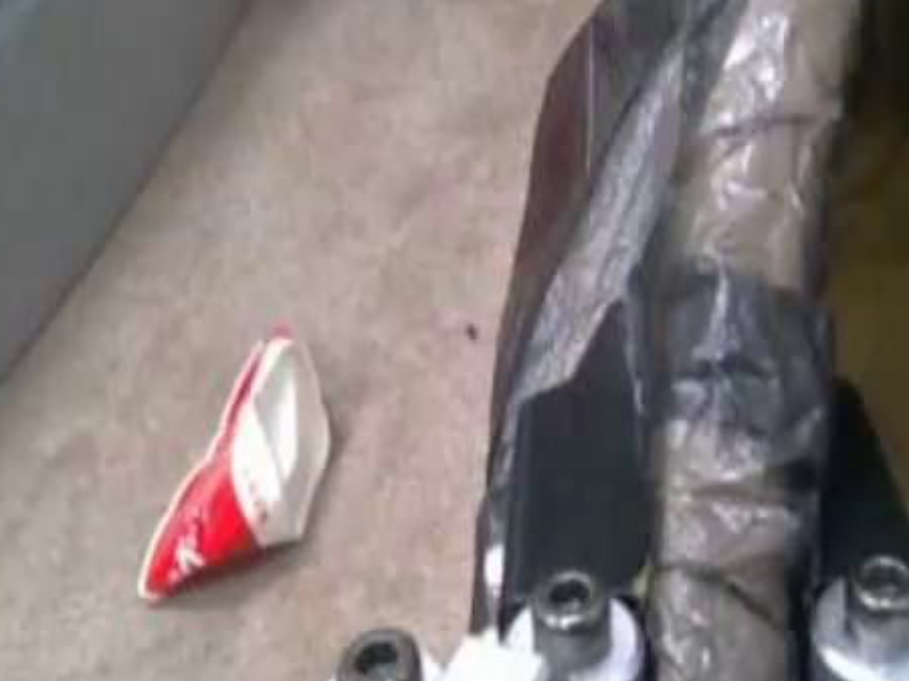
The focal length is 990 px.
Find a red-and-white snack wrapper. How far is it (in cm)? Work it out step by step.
Position in the image: (243, 469)
Opposite edges: (200, 458), (307, 515)
Apparent span = √((307 − 200)² + (515 − 458)²) = 121 px
Physical span ≈ 7.2 cm
Distance from the camera = focal length × physical span / apparent span = 990 × 7.2 / 121 = 58.9 cm
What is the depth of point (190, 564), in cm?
59.7
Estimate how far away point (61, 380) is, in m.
0.715
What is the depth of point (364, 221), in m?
0.821
